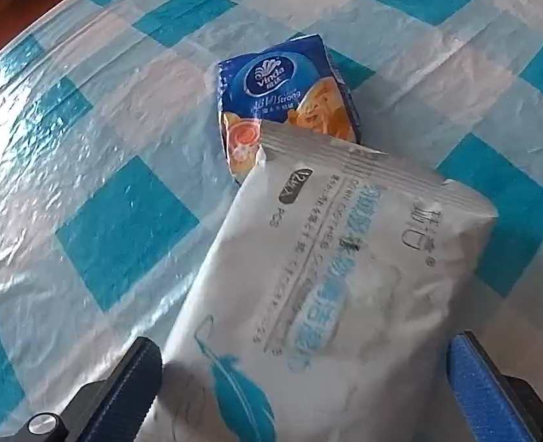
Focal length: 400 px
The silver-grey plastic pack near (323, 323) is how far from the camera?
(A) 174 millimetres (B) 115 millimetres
(B)
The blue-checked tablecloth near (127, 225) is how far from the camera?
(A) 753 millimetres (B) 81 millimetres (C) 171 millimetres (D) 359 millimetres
(C)
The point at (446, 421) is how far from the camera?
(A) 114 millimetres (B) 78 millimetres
(A)
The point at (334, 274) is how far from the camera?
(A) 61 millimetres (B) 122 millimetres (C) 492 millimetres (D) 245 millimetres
(B)
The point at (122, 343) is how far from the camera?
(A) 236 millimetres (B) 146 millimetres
(B)
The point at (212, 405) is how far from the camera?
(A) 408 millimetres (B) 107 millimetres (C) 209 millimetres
(B)
